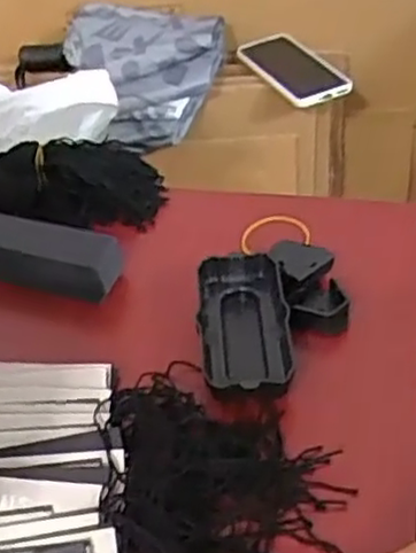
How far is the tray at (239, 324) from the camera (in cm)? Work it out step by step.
Opposite edges: (236, 253), (251, 393)
Actual size ≈ 8.6 cm
Apparent size = √((251 − 236)² + (393 − 253)²) = 141 px
Focal length ≈ 780 px
Distance = focal length × actual size / apparent size = 780 × 8.6 / 141 = 47.6 cm
